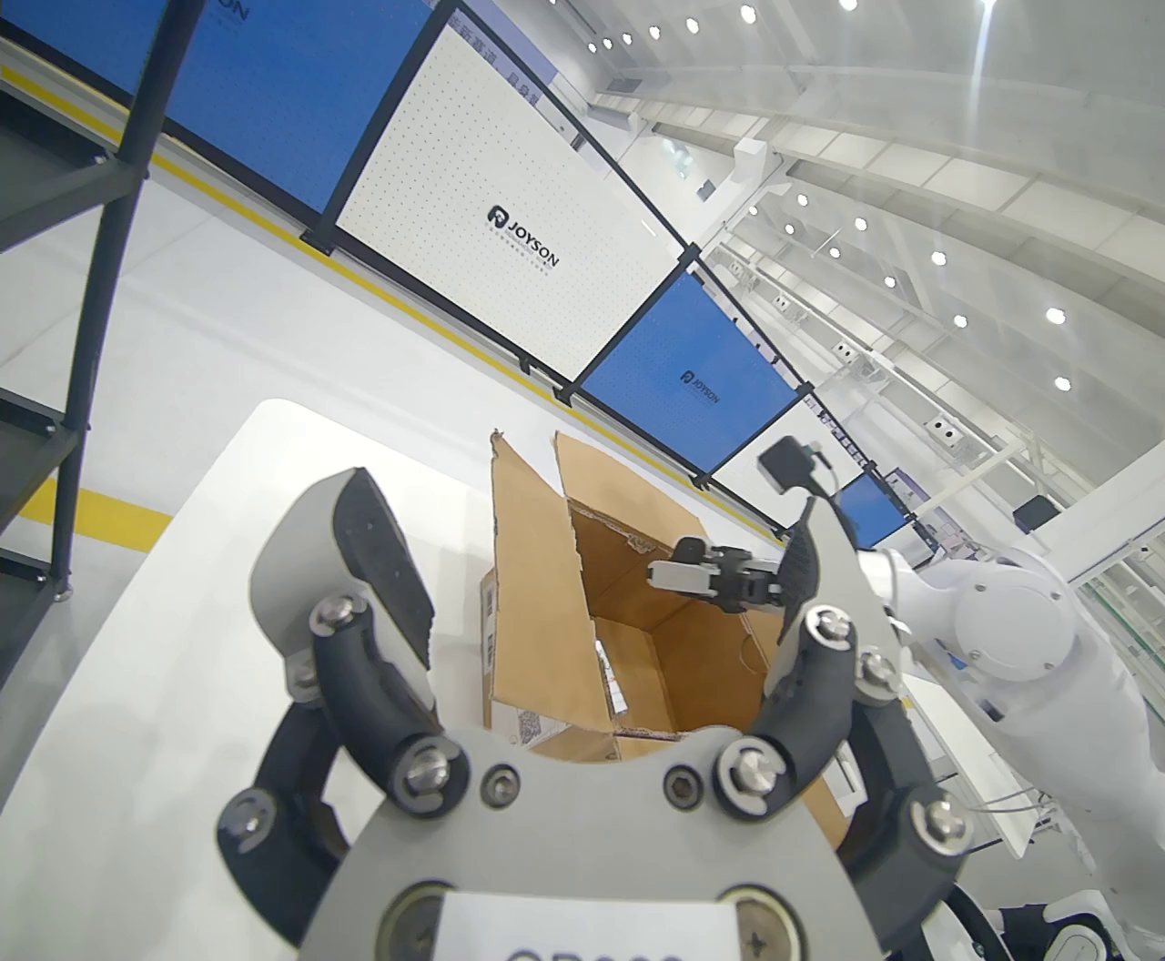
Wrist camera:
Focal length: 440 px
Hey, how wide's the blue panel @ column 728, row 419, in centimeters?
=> 91.4 cm
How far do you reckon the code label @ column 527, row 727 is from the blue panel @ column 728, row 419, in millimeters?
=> 3037 mm
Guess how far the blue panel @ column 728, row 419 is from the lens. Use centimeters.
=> 314.6 cm
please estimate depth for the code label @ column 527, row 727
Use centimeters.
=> 37.6 cm
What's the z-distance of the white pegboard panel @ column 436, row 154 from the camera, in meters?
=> 1.845 m
